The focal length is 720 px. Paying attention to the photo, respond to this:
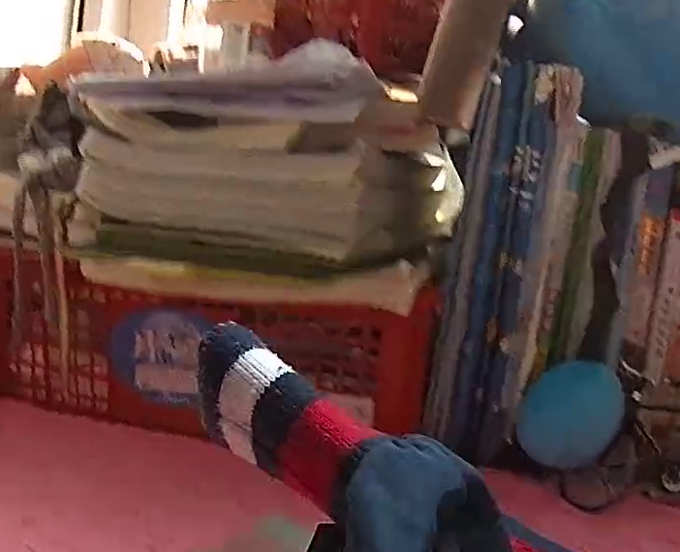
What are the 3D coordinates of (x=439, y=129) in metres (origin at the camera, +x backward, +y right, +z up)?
(-0.453, 0.062, 0.094)

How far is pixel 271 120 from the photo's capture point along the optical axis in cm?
43.9

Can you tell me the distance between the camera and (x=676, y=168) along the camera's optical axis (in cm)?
45.4

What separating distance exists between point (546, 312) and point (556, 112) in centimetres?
13.3

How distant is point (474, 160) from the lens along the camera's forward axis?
17.60 inches

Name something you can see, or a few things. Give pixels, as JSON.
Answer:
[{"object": "striped cuff", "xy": [261, 399]}]

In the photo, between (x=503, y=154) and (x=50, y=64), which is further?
(x=50, y=64)

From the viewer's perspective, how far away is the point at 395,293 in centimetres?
38.9

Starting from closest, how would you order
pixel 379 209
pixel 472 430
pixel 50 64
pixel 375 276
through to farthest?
pixel 375 276
pixel 379 209
pixel 472 430
pixel 50 64

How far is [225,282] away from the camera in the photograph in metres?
0.407

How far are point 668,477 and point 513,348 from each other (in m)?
0.148

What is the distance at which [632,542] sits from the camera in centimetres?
40.6

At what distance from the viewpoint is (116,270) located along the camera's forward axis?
16.75 inches

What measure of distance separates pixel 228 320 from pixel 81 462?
14.2 cm

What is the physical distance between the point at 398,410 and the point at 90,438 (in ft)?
0.735

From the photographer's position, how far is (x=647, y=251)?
0.472 m

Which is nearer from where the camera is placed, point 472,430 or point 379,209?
point 379,209

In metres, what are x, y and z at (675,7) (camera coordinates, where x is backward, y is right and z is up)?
(-0.417, 0.215, 0.183)
